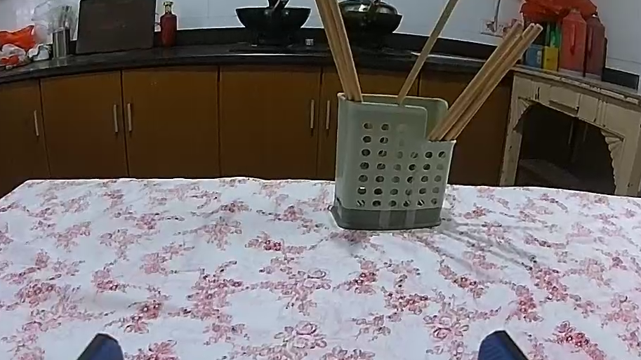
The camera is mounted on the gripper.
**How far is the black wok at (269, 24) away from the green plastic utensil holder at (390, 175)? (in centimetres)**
138.2 centimetres

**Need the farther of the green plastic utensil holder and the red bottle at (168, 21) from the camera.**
the red bottle

